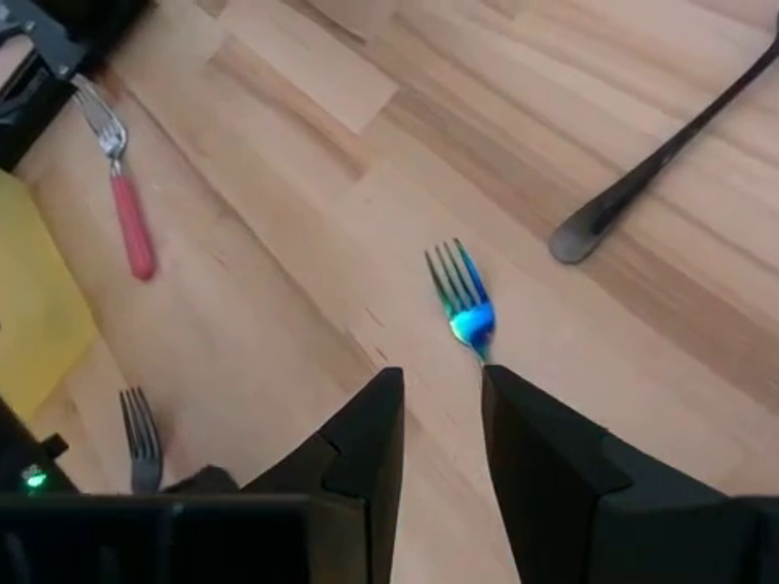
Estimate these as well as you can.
If the image were mirrored left-to-right, which side would the dark grey fork at pixel 140,429 be on relative to the blue iridescent fork at pixel 455,274, left or right? Answer: right
In a y-up frame laid over the photo, is the y component of the offset vector from the blue iridescent fork at pixel 455,274 toward the dark grey fork at pixel 140,429 positive or negative? Answer: negative
Looking from the camera, where would a wedge on the dark grey fork at pixel 140,429 stop it from drifting sideways into the blue iridescent fork at pixel 455,274, left or right? Answer: right
